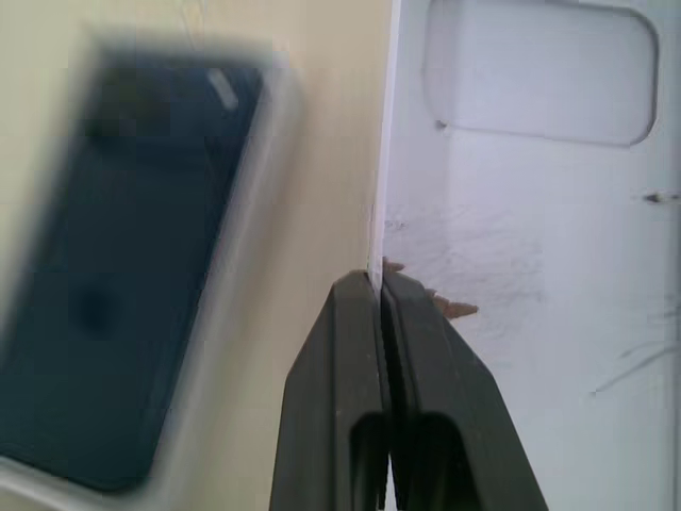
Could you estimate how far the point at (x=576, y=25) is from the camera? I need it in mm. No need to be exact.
about 129mm
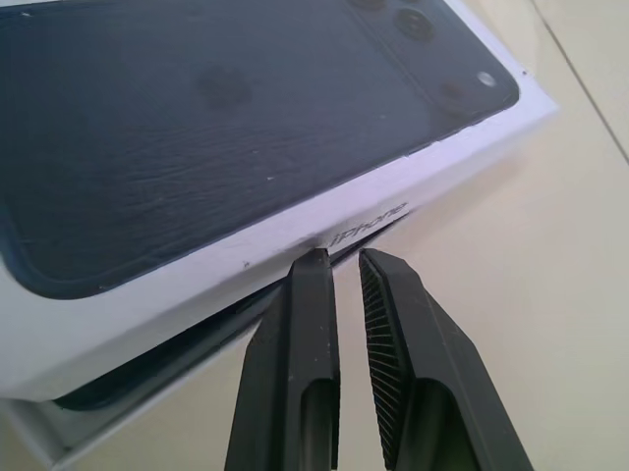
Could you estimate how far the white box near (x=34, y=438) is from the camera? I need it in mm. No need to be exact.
about 88mm
